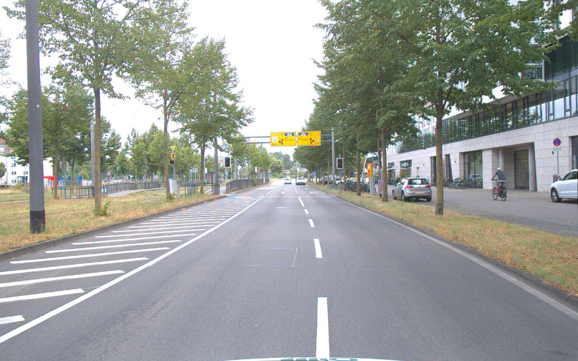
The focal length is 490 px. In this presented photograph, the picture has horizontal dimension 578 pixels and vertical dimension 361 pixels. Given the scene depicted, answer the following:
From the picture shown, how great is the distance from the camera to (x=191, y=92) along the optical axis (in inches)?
973

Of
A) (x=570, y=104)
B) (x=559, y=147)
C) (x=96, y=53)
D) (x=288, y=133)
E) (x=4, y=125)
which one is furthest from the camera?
(x=288, y=133)

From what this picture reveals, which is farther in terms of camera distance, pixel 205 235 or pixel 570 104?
pixel 570 104

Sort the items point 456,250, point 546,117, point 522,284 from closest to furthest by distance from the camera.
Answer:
point 522,284, point 456,250, point 546,117

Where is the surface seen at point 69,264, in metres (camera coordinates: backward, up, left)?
(-8.64, -1.47, 3.98)

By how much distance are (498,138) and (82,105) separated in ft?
112

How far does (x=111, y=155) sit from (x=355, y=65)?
65431 millimetres

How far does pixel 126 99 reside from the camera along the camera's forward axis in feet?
52.8

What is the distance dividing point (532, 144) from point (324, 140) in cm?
3218

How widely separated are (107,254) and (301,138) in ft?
172

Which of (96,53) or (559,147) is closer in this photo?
(96,53)

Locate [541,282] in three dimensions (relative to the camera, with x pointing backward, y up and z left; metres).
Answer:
(-6.80, -1.40, -3.47)

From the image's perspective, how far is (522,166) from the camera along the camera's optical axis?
1759 inches

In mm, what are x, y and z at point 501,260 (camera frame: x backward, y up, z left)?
(-8518, -1381, -3631)

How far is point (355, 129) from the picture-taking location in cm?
3348

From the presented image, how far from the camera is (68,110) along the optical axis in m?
36.0

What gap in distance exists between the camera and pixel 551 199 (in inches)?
1052

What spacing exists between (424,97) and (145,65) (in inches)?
422

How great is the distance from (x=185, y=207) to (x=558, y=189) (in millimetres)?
18702

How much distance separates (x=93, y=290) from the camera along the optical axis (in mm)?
6596

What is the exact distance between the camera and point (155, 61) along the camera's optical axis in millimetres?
18196

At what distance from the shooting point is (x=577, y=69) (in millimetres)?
34929

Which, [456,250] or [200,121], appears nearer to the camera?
[456,250]
